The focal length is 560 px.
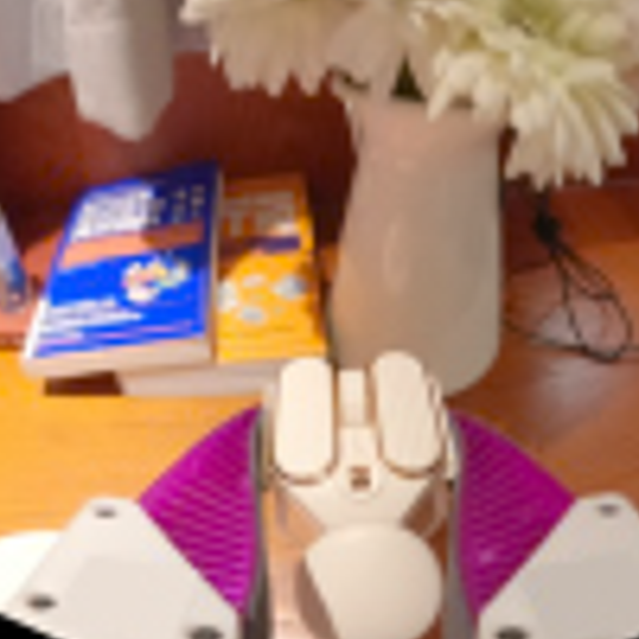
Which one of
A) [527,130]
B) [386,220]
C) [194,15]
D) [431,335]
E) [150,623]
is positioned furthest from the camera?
[431,335]

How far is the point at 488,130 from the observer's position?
0.849ft

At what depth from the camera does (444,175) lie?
276 millimetres

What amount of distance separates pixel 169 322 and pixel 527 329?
0.888ft

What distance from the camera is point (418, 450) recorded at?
127 millimetres

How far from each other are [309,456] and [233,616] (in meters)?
0.05

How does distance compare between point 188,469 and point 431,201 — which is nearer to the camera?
point 188,469

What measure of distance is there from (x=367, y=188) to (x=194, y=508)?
0.780 feet

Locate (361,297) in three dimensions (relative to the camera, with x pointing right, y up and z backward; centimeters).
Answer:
(2.6, 1.4, -35.1)

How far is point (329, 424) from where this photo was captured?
135 millimetres

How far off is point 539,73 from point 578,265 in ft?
1.13

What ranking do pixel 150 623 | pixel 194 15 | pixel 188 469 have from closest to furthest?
pixel 150 623, pixel 188 469, pixel 194 15

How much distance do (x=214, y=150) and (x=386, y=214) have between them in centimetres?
24.8

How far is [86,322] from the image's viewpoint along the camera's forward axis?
375mm

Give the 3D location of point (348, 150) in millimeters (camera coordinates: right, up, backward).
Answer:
(26, 157, -506)

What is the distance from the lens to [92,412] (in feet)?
1.27

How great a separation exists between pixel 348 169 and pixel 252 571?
1.542 feet

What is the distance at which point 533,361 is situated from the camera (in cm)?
40.3

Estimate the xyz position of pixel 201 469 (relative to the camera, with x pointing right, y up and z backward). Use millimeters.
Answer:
(-26, -34, -121)

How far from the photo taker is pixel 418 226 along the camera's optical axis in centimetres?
30.2

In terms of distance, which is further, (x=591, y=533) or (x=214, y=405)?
(x=214, y=405)

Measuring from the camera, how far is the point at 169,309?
0.37 m

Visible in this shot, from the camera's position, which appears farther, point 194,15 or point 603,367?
point 603,367
